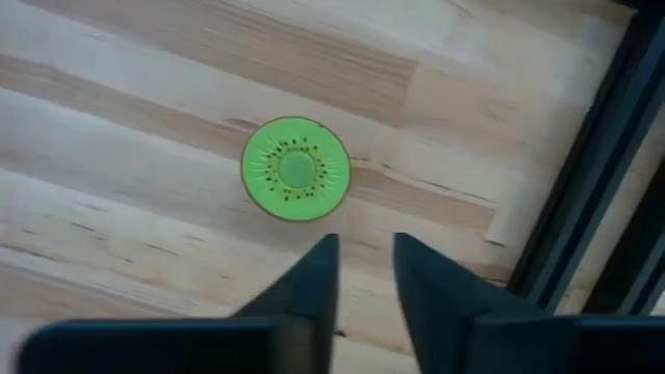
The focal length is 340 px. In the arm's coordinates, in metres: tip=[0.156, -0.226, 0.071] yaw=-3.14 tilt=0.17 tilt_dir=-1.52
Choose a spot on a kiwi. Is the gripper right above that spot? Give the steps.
Kiwi: pixel (296, 168)
Spot straight below the gripper: (358, 191)
Error right in the picture ~ -0.031 m
Error up in the picture ~ 0.018 m
Picture right, in the arm's axes = (cos(yaw), sin(yaw)) = (cos(-3.14), sin(-3.14)) = (-1.000, -0.002)
Picture up, in the arm's axes = (-sin(yaw), cos(yaw)) = (0.002, -1.000)
Move = error right * picture right + error up * picture up = -0.031 * (-1.000, -0.002) + 0.018 * (0.002, -1.000) = (0.031, -0.018) m
Goal = tip + move = (0.156, -0.226) + (0.031, -0.018) = (0.187, -0.244) m
Distance to move = sqrt(0.031**2 + (-0.018)**2) = 0.036 m
Lined up (within 0.02 m)? 0.036 >= 0.02, so no
